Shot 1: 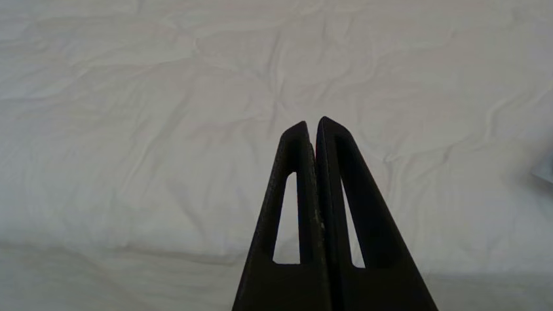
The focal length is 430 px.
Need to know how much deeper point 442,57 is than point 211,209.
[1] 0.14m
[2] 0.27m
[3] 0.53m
[2]
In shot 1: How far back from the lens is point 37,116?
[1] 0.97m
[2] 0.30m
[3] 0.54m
[3]
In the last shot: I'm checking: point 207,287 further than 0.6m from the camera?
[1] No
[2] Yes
[1]
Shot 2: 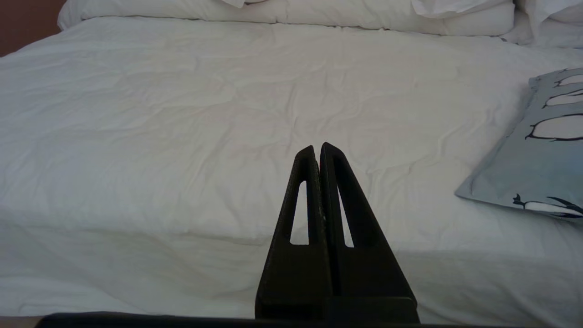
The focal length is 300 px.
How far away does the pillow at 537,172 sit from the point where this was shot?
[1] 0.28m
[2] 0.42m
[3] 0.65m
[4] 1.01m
[2]
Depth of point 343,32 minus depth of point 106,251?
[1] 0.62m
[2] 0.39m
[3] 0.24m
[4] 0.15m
[1]
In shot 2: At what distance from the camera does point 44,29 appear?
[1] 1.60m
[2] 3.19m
[1]
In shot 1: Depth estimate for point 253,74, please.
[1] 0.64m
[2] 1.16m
[1]
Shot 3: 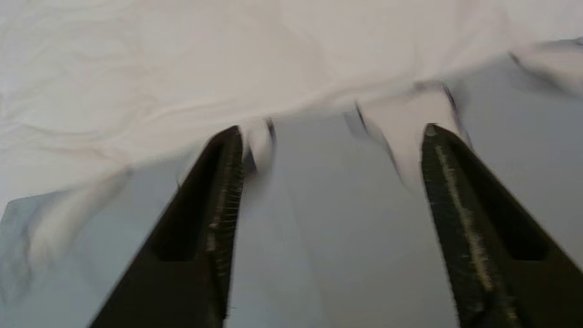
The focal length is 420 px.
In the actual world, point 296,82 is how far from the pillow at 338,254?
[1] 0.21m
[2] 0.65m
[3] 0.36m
[1]
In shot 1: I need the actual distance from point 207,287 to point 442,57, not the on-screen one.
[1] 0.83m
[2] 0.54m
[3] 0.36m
[2]
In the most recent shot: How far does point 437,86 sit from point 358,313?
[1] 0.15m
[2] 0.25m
[2]
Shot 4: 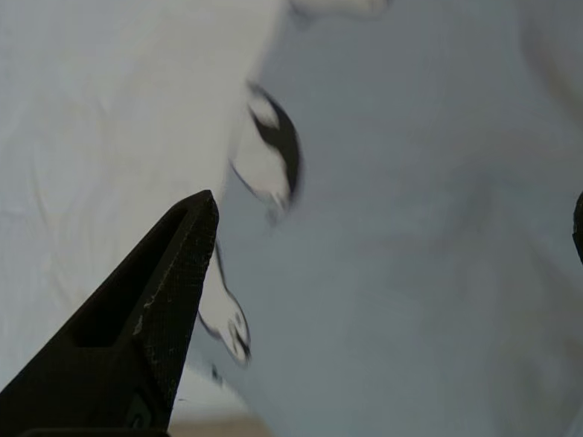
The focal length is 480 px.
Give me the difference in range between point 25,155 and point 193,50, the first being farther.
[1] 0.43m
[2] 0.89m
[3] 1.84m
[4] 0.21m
[4]
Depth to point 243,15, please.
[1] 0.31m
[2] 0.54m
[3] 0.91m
[2]
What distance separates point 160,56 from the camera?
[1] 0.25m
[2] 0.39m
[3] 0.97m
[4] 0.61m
[4]
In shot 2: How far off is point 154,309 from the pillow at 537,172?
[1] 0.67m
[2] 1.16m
[1]
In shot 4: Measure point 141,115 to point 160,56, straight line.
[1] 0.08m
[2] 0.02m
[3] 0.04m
[1]
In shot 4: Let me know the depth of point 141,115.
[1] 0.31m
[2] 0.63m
[2]
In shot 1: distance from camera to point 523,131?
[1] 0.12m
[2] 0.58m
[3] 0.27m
[2]
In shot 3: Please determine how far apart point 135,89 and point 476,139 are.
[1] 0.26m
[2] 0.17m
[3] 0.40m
[3]
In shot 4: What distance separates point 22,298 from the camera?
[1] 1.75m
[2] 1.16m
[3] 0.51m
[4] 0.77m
[4]
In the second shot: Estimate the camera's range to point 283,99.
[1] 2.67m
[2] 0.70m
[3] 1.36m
[2]
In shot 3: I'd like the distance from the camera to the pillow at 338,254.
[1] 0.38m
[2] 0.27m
[1]
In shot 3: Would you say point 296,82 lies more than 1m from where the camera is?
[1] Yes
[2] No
[2]
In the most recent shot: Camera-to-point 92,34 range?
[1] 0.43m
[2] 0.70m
[2]
